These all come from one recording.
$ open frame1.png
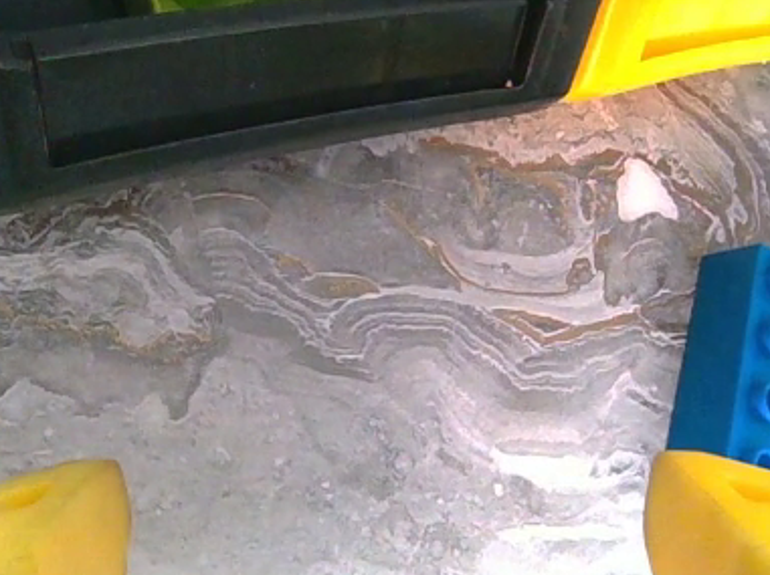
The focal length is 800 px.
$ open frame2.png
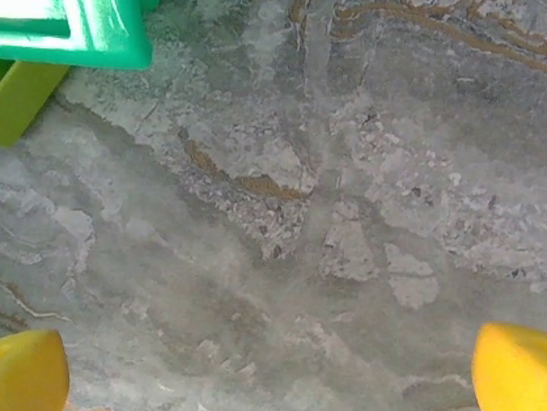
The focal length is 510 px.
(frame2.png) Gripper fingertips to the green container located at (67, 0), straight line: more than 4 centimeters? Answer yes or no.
Yes

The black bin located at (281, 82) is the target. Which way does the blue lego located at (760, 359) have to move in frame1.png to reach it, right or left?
Left

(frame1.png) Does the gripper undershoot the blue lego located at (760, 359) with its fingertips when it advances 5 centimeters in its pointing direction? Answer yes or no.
Yes

